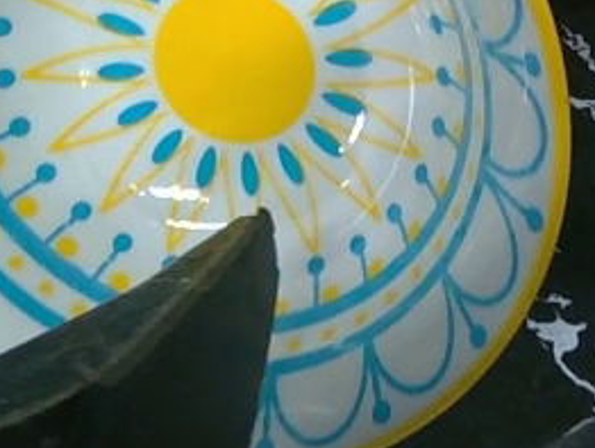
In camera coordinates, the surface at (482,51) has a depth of 0.128 metres.
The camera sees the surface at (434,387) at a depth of 0.141 metres.
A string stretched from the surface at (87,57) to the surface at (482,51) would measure 0.080 metres.
